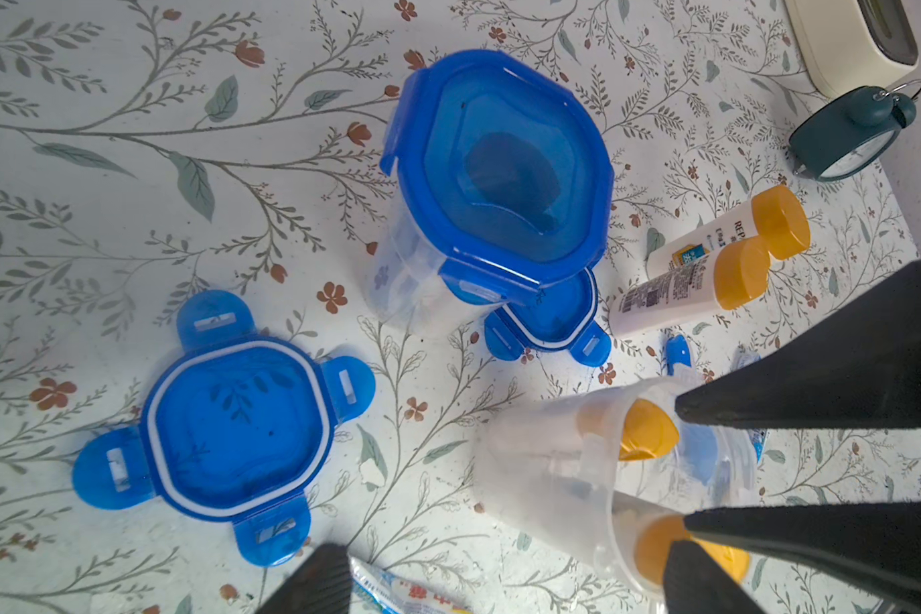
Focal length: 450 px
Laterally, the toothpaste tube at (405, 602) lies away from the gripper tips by 5.9 centimeters to the left.
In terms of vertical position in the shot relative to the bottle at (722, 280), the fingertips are further down.
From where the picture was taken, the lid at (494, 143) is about 17.3 centimeters away.
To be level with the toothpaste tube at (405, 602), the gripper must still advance 8.2 centimeters.
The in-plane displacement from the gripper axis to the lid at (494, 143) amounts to 1.0 centimeters to the left and 6.4 centimeters up.
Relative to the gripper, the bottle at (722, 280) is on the right.
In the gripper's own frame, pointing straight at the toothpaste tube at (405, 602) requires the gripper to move down.
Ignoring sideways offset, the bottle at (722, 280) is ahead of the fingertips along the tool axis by 17.0 centimeters.
